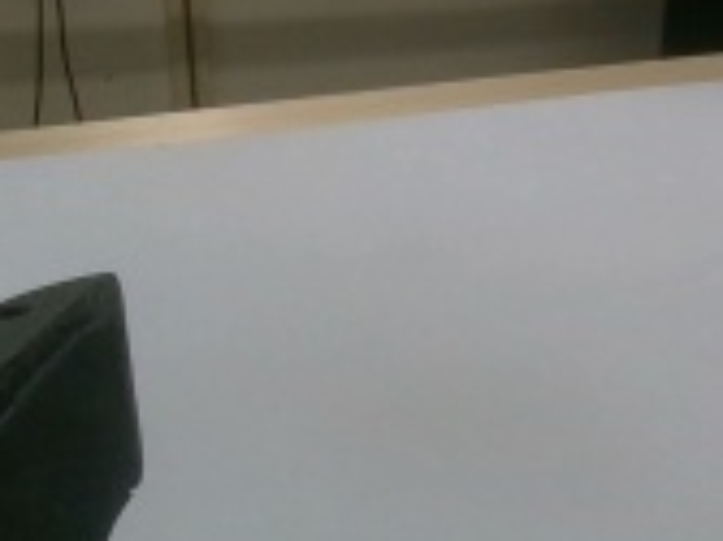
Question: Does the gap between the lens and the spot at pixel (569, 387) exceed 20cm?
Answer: Yes.

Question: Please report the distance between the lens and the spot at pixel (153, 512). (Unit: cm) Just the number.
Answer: 23.6

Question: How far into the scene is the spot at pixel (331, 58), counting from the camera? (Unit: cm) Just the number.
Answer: 164.1

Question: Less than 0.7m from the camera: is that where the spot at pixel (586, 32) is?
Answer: No.

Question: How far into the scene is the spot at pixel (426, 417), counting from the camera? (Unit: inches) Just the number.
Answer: 10.5

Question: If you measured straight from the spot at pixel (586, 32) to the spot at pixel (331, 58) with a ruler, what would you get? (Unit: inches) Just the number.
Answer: 21.1

